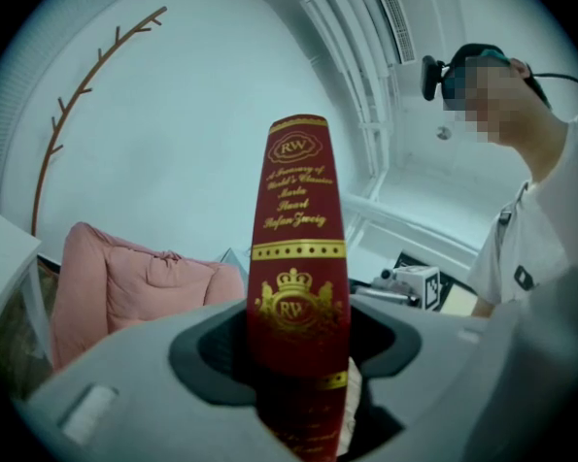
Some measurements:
Input: The spot at 195,168 or the spot at 384,323, which one's closer?
Output: spot at 384,323
Input: The spot at 378,264 or the spot at 261,202, which one's closer?
Output: spot at 261,202
Input: Measure the straight-line distance from the spot at 384,323 to the spot at 195,168. I need it in m. Number only.
Output: 1.10
